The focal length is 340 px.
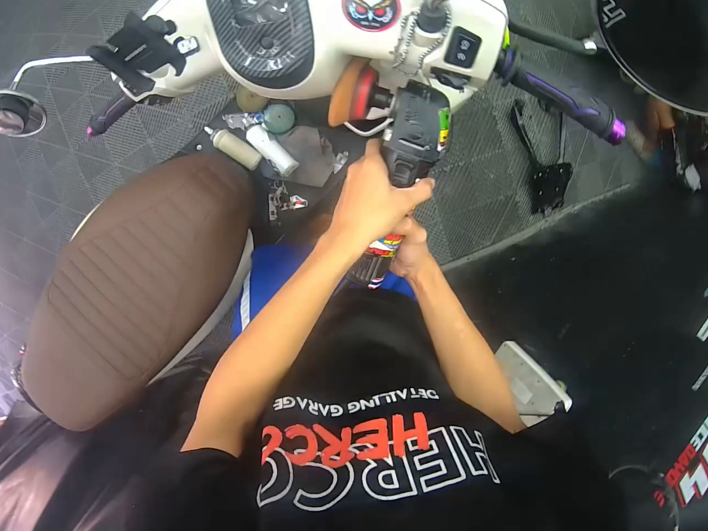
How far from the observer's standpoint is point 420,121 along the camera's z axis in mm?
338

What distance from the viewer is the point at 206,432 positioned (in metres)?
0.280

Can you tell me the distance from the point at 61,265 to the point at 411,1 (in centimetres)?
73.9

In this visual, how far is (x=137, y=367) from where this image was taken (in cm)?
56.1

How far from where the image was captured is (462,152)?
4.350 ft

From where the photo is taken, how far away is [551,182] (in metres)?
1.340

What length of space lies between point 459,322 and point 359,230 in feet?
0.647

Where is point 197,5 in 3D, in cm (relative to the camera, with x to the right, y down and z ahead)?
(-13.6, -25.2, 22.5)

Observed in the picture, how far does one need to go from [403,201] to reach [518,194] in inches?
49.01

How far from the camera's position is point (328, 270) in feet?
1.158

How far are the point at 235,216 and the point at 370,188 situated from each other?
0.373 m

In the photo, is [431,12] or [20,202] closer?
[431,12]

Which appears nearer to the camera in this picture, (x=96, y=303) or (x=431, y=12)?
(x=431, y=12)

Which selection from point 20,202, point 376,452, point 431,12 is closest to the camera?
point 431,12

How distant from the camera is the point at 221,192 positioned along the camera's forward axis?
600 millimetres

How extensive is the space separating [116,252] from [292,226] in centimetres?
55.9

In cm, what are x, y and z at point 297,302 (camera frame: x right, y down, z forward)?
(-5.7, 3.8, 34.2)

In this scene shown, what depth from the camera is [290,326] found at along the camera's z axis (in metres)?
0.337

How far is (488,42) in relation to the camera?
211 mm

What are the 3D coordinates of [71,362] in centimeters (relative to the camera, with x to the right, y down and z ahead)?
(-58.0, 19.8, 49.9)

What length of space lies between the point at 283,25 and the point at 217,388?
360 millimetres

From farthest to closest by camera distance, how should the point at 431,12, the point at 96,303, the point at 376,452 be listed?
the point at 96,303 > the point at 376,452 > the point at 431,12
